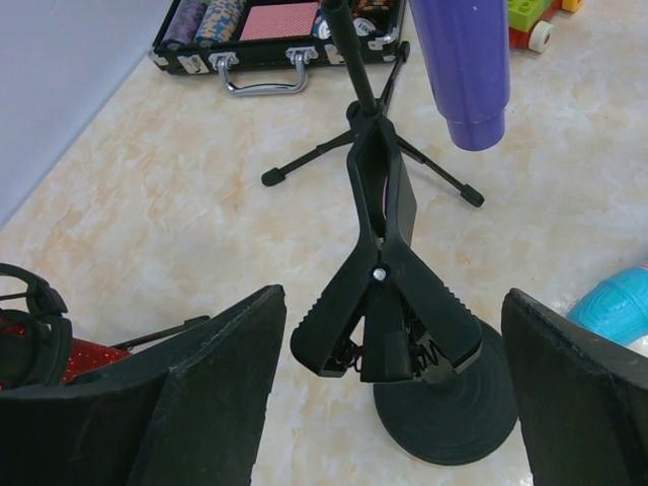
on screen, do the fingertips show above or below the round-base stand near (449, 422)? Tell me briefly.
The fingertips appear above the round-base stand near (449, 422) in the shot.
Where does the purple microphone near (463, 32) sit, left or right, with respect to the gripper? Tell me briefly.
Right, as far as I can tell.
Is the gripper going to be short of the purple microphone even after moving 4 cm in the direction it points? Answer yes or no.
yes
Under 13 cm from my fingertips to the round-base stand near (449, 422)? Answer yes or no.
no
